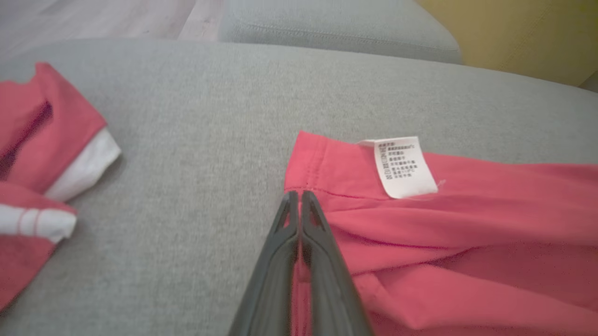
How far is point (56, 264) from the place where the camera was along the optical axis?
10.3cm

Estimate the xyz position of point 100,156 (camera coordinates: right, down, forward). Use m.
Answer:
(-0.115, -0.013, 0.128)

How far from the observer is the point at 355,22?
0.455 m

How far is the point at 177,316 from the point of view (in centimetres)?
9.8

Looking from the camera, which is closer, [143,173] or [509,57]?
[143,173]

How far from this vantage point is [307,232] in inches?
3.14

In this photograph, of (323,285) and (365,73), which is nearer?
(323,285)

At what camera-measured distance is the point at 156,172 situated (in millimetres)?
139

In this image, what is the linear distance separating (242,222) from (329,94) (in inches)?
5.87

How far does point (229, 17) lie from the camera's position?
1.456 ft

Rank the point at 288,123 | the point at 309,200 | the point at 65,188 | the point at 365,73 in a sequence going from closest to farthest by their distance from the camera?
1. the point at 309,200
2. the point at 65,188
3. the point at 288,123
4. the point at 365,73

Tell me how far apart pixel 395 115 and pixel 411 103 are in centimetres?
3.4

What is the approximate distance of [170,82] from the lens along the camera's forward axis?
20.0cm

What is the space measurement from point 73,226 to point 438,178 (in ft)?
0.636

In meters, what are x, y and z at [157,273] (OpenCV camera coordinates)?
(-0.067, 0.046, 0.107)

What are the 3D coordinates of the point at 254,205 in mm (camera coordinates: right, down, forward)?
(-26, 16, 133)

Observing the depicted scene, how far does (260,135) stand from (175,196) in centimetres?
7.1

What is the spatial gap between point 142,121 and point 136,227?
0.287ft

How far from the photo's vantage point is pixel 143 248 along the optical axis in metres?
0.112

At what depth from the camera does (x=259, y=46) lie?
10.83 inches

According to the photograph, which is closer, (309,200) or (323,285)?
(323,285)

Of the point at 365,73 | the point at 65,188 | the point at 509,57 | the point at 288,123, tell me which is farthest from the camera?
the point at 509,57

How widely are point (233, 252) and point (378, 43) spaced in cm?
50.6
